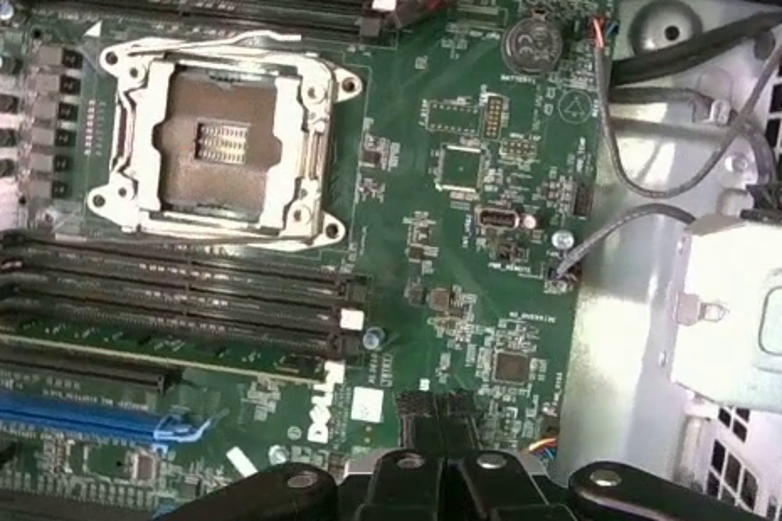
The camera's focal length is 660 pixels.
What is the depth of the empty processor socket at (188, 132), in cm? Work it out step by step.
True span ≈ 8.4 cm
Edge pixels: (114, 124), (326, 149)
Span in the image = √((326 − 114)² + (149 − 124)²) = 213 px
Distance from the camera = focal length × true span ÷ span in the image = 660 × 8.4 ÷ 213 = 26.0 cm
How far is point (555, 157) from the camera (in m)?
0.251
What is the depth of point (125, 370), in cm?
25.6
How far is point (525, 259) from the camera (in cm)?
25.3
